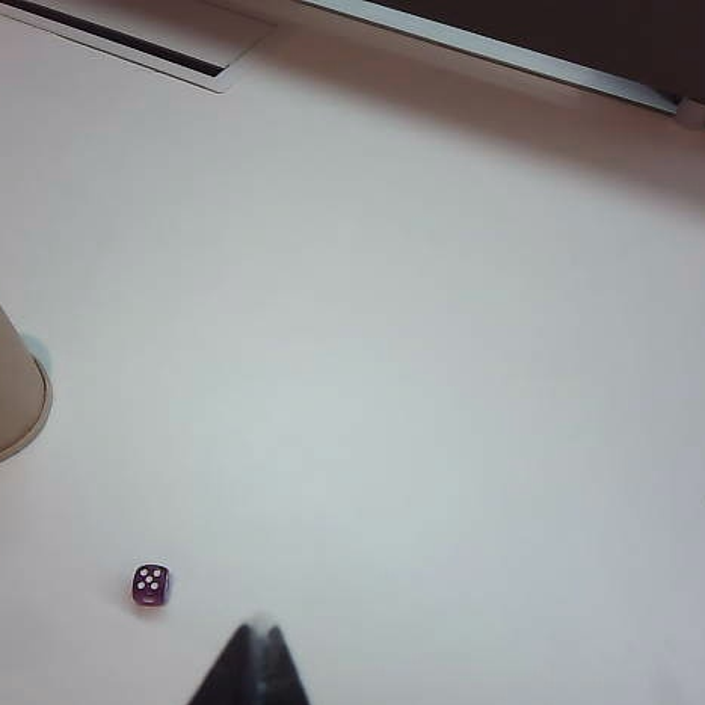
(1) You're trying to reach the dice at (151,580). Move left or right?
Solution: left
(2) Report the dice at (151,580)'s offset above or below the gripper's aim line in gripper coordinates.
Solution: 4.9 inches down
